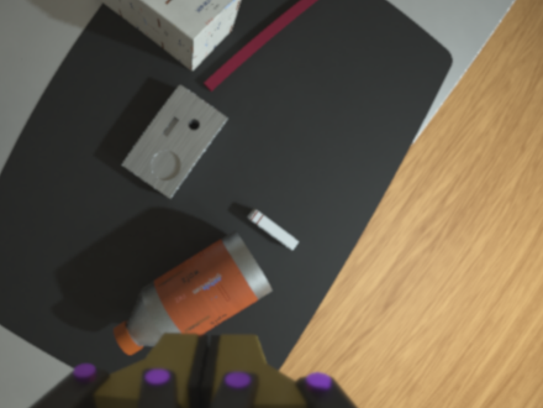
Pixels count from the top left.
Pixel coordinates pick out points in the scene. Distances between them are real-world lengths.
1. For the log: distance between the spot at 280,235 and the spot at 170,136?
14 cm
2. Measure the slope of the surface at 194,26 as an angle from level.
1 deg
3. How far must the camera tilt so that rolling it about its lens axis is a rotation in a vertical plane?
78 deg
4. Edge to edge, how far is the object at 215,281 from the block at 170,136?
6 cm
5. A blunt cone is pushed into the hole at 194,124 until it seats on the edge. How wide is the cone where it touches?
1 cm
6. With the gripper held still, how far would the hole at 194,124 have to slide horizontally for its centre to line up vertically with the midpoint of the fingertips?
10 cm
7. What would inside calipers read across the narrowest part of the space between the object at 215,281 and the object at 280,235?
2 cm
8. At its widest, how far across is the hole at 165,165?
3 cm
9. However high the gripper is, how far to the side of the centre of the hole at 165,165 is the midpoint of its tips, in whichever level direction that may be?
7 cm
